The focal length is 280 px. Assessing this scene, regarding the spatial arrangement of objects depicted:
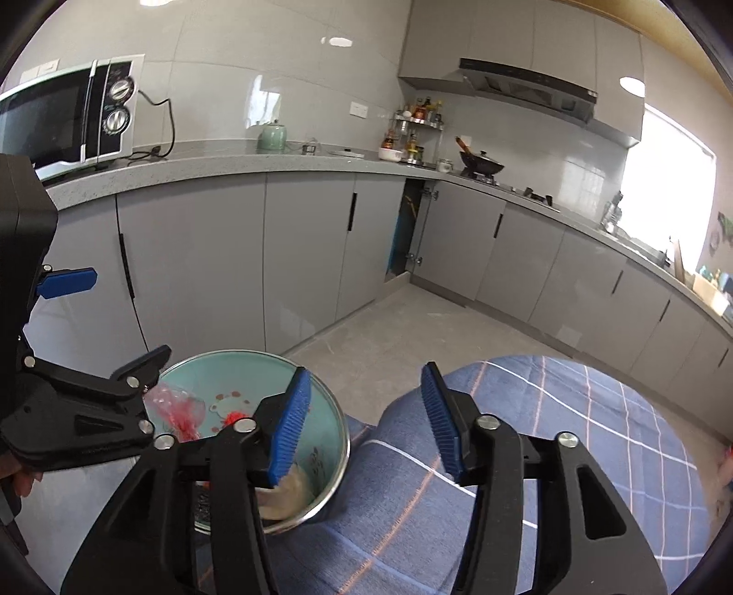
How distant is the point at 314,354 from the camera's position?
46.77 inches

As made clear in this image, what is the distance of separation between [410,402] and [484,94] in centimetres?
229.6

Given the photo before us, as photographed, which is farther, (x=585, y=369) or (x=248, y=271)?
(x=248, y=271)

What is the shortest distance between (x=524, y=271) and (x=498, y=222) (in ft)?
1.080

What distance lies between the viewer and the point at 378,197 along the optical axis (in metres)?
1.135

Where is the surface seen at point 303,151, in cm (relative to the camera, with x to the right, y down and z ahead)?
(-27.7, -70.7, 119.1)

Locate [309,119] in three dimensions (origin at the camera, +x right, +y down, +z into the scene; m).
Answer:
(-0.287, -0.987, 1.301)

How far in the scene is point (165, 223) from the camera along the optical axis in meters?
0.483

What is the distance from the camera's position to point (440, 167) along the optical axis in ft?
5.473

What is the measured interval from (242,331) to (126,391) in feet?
2.545

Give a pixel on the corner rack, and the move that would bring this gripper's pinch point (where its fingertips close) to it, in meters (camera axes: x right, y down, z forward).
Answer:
(416, 123), offset (0.434, -1.455, 1.799)

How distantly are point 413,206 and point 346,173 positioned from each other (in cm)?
92.0

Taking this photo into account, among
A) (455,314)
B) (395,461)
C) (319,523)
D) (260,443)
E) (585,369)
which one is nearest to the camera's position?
(260,443)

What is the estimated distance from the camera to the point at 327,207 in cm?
91.0

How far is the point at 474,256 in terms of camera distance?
1.623 meters

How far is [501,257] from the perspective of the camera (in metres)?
1.532

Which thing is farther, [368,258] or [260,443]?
[368,258]

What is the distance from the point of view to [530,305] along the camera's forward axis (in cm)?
151.7

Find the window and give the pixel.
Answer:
[664,192]
